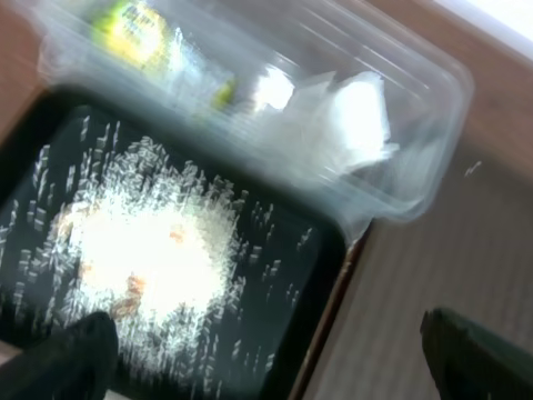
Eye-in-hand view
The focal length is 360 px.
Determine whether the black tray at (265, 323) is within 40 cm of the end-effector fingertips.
yep
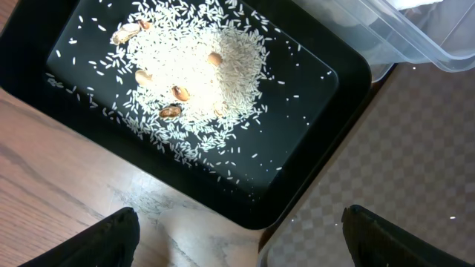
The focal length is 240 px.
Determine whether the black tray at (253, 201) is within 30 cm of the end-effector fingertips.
yep
